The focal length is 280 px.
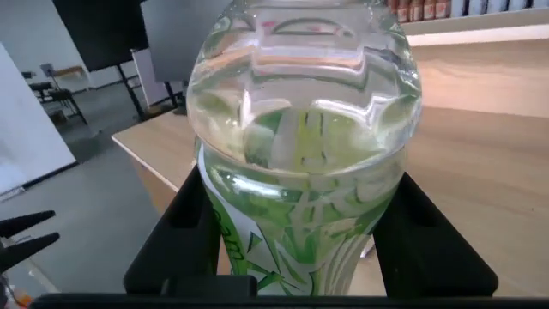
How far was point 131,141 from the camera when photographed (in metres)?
0.931

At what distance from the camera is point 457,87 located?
580 millimetres

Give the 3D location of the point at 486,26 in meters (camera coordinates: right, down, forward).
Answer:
(0.344, -0.204, 0.449)

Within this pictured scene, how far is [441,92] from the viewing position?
2.002ft

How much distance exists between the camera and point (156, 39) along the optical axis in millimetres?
1098

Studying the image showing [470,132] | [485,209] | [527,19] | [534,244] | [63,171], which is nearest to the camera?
[534,244]

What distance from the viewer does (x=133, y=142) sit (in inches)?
35.73

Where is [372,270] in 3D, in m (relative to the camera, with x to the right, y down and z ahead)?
(0.114, 0.133, 0.318)

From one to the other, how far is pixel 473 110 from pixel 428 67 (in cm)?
12.7

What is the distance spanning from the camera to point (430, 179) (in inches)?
16.80

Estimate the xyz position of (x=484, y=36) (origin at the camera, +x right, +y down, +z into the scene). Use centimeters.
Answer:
(33.2, -18.3, 43.8)

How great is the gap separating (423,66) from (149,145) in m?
0.762

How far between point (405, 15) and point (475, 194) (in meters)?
1.849

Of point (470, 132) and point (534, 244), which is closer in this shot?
point (534, 244)

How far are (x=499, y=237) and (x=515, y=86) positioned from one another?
0.342 metres

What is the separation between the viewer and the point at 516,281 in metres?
0.272

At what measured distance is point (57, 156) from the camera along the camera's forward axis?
287.8cm

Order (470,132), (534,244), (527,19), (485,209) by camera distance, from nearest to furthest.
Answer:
1. (534,244)
2. (485,209)
3. (527,19)
4. (470,132)

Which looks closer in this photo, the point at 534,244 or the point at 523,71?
the point at 534,244

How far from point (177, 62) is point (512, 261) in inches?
42.70

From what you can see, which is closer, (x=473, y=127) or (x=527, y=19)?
(x=527, y=19)

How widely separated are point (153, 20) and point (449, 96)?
1033mm

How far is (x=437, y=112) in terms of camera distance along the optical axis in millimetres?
604
